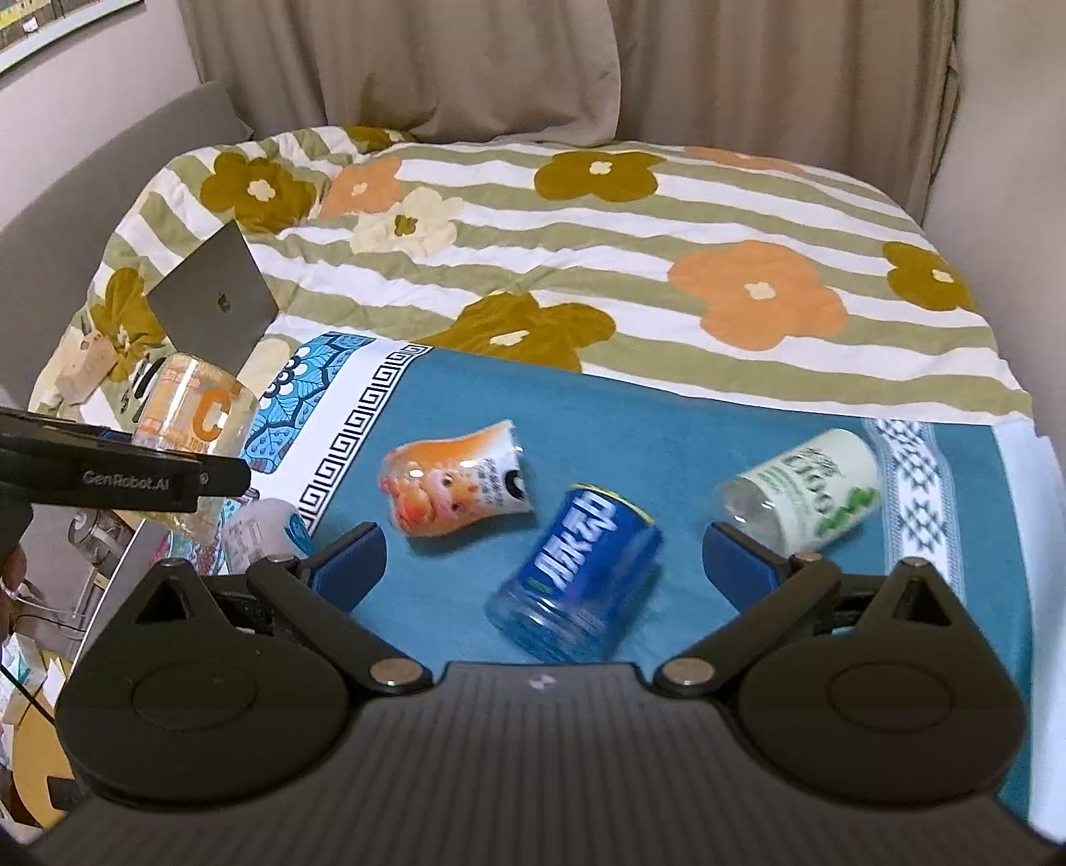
**If the camera were pointing due south, would the white-green cup at (809, 489) be east or west of the orange cartoon cup at (460, 489)?**
west

**At a constant speed, which of the grey laptop or the blue cup at (575, 567) would the camera reach later if heading straight for it?**
the grey laptop

**If a pointer landed on the white-green cup at (809, 489) when it was meant for the blue cup at (575, 567), which direction would correct it, left or right?**
left

**Is the grey laptop more or less of a hazard to an arm working on the left side of the view than to one on the right?**
more

**For an observer way out past the orange cartoon cup at (460, 489) and the grey laptop, facing the camera, which would be the foreground object, the orange cartoon cup at (460, 489) or the grey laptop?**
the grey laptop

**Which way should the grey laptop be pushed to move it toward the nearest side edge of the photo, left or right?**
left

